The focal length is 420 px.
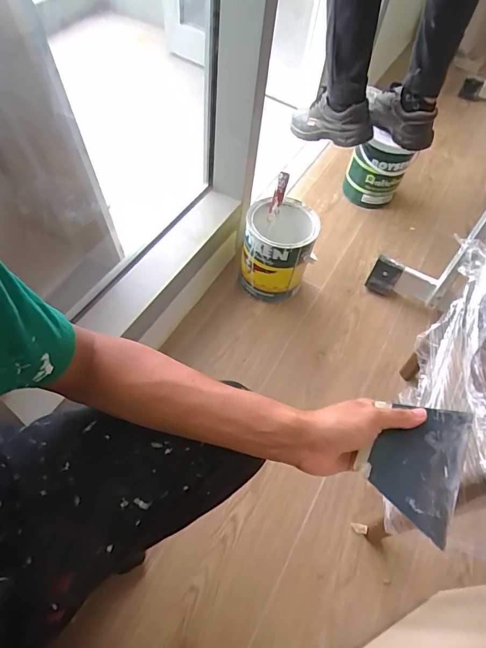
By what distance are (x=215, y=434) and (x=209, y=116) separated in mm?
754

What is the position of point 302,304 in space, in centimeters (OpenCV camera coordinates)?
(15.3, -4.9, 108.2)

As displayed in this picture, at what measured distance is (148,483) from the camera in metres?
0.458

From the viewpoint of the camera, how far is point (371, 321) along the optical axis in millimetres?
1063

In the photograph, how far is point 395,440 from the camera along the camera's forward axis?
0.441m

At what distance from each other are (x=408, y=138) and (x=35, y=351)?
114.0cm

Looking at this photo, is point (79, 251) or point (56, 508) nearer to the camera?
point (56, 508)

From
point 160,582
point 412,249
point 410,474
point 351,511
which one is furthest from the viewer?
point 412,249

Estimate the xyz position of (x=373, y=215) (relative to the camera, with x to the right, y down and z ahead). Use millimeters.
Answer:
(405, -339, 1320)

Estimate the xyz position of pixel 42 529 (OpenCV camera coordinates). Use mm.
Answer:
(-214, 220, 454)

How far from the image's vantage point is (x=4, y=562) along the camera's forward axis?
17.74 inches

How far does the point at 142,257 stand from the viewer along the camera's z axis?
0.927 m

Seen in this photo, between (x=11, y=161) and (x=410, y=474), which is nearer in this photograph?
(x=410, y=474)

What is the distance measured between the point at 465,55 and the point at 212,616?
256.9 cm

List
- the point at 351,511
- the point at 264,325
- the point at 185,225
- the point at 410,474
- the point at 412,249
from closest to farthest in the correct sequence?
the point at 410,474
the point at 351,511
the point at 185,225
the point at 264,325
the point at 412,249

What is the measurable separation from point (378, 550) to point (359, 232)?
867mm

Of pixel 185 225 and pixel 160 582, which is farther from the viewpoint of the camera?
pixel 185 225

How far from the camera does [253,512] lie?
2.636 ft

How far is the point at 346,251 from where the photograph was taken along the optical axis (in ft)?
3.967

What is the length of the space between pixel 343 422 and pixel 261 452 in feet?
0.287

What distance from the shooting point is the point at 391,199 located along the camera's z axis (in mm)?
1306

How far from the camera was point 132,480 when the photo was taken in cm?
46.1

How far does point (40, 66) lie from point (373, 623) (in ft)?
3.514
